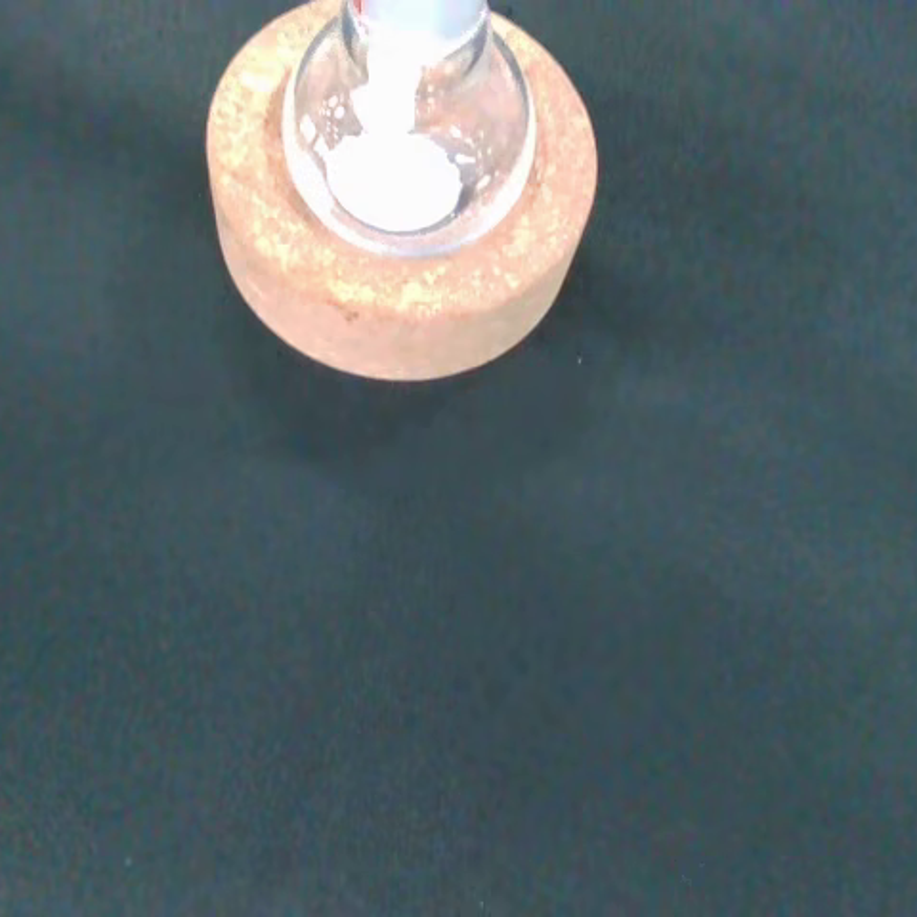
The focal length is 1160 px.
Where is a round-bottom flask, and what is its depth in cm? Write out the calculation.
Location: (407, 106)
Endpoints: (283, 127), (533, 127)
Size in the image = 533 - 283 = 250 px
True size ≈ 4.9 cm
Distance = focal length * true size / size in the image = 1160 * 4.9 / 250 = 22.7 cm
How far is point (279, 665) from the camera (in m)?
0.225
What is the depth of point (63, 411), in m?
0.237
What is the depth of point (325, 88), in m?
0.224
